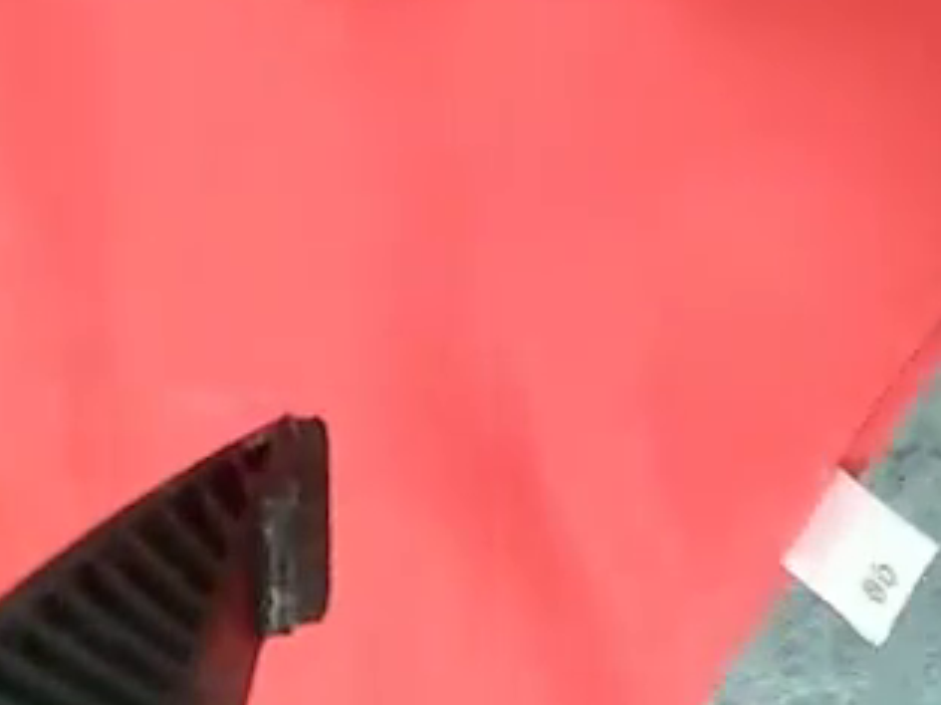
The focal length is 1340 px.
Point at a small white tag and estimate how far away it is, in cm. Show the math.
Position in the image: (864, 560)
Edges: (823, 602), (896, 515)
Span in pixels = sqrt((896 - 823)^2 + (602 - 515)^2) = 114 px
Physical span ≈ 1.8 cm
Depth = focal length * physical span / span in pixels = 1340 * 1.8 / 114 = 21.2 cm
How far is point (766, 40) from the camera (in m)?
0.177
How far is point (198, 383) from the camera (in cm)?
20.0
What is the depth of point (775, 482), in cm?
20.1
